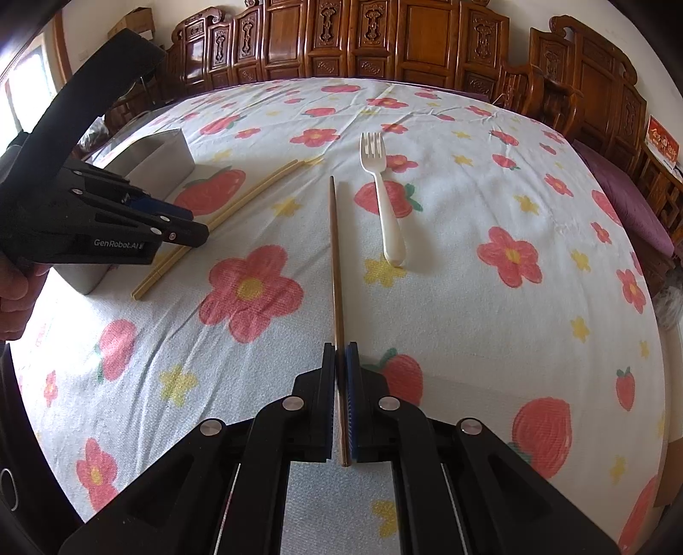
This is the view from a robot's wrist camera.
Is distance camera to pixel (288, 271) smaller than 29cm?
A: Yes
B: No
A

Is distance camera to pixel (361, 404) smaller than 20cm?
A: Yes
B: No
A

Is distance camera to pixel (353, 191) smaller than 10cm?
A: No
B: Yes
A

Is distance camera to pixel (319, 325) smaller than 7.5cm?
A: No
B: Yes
A

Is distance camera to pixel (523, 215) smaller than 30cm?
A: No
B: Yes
B

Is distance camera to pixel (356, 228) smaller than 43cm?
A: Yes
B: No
A

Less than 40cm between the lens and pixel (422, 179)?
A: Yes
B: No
A

